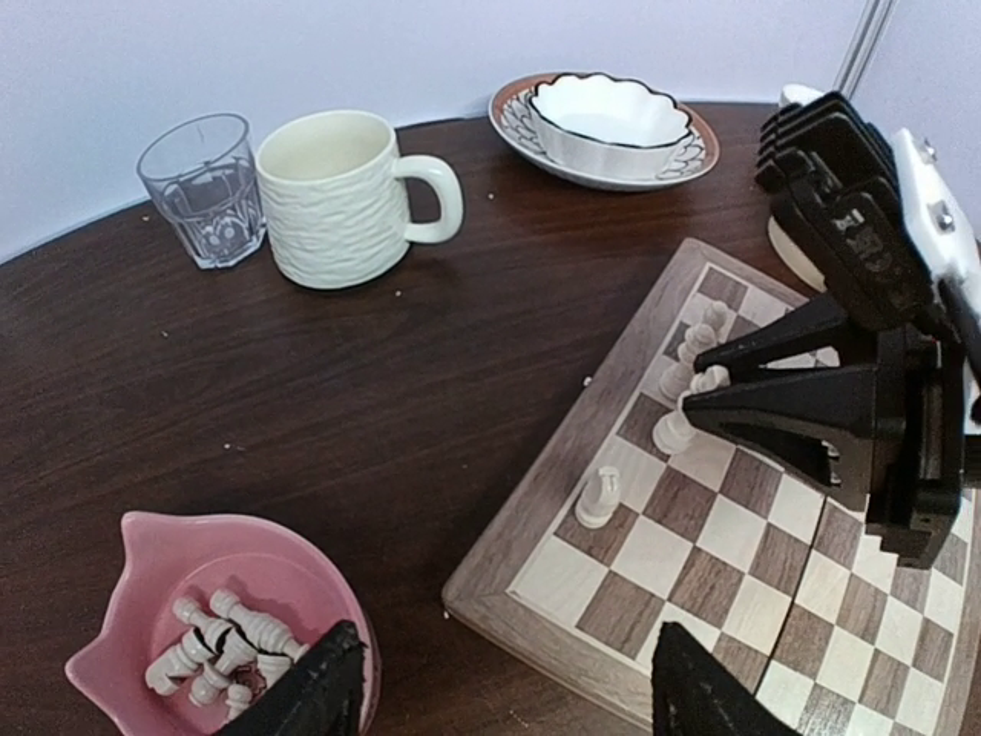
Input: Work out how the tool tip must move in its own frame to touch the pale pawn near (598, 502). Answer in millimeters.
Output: right 35 mm / down 39 mm / forward 101 mm
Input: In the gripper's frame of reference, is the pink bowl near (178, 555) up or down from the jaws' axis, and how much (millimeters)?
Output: down 69 mm
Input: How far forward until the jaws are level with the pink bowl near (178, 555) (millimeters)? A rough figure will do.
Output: 84 mm
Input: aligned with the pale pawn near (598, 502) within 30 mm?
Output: no
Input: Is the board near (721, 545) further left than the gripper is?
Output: no
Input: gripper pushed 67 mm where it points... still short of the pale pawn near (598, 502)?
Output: yes
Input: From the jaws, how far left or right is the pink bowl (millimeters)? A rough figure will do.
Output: left 154 mm
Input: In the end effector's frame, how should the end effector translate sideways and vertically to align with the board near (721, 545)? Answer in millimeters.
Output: right 100 mm / down 74 mm
